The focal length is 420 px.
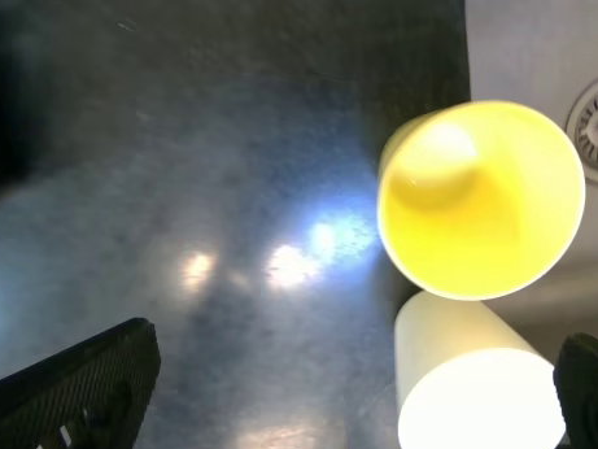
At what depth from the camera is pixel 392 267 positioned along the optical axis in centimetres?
25.0

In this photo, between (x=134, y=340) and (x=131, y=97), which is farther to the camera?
(x=131, y=97)

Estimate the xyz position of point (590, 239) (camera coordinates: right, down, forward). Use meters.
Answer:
(0.179, 0.009, 0.242)

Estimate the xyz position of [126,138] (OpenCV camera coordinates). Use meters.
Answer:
(-0.092, -0.046, 0.232)

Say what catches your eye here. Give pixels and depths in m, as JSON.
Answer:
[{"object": "white cup", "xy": [480, 392], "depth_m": 0.177}, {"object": "yellow cup", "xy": [480, 196], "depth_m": 0.215}]

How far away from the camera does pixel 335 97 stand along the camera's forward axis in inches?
8.84

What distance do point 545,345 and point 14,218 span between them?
328 mm

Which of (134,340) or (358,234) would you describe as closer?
(134,340)

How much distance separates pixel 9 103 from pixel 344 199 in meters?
0.182

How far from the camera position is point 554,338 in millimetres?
258

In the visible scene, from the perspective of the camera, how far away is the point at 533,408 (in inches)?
7.01

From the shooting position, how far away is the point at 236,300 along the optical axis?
0.840ft

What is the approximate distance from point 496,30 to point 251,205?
163mm

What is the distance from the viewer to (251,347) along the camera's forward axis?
10.43 inches

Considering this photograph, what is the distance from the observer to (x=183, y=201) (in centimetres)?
24.1

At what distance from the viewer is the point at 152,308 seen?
0.850 feet

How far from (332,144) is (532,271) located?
12.0cm
